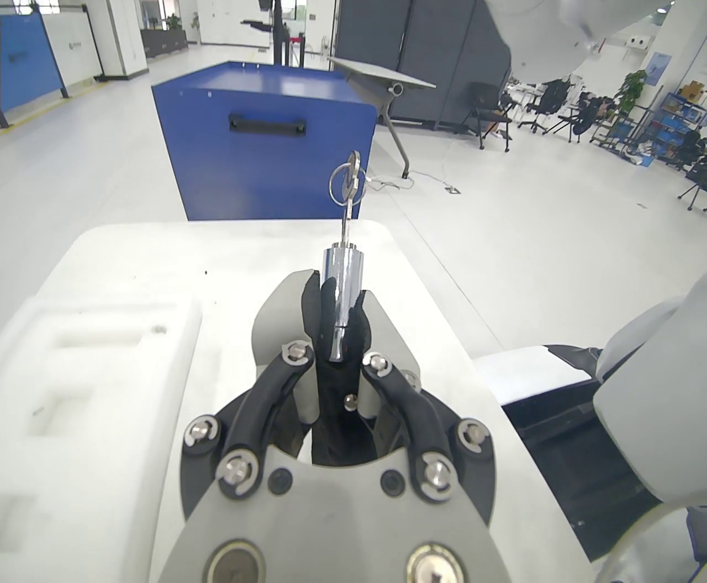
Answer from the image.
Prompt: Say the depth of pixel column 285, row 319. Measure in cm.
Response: 10.1

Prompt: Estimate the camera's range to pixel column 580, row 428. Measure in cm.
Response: 56.2

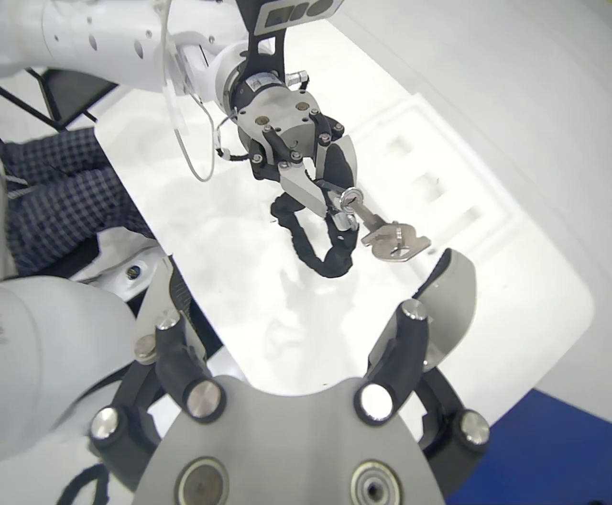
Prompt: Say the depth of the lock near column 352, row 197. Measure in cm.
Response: 16.3

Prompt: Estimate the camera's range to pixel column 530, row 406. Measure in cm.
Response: 35.6

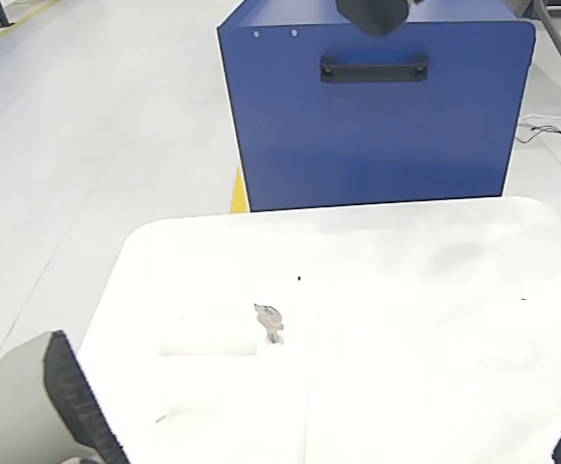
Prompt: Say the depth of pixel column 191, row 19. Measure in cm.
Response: 450.7

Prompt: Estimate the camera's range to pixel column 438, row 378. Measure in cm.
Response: 43.1

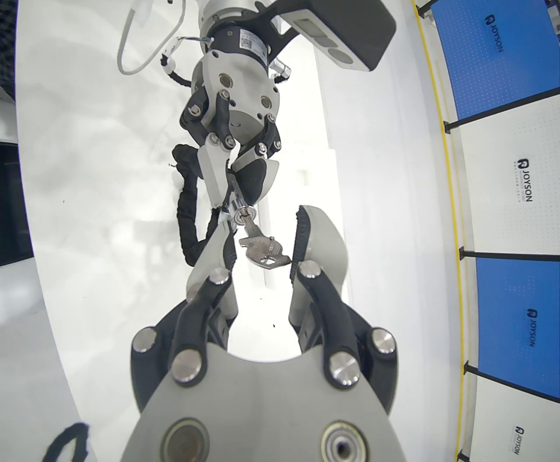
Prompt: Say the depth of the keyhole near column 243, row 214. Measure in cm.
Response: 15.1

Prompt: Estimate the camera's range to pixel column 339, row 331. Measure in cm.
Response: 6.6

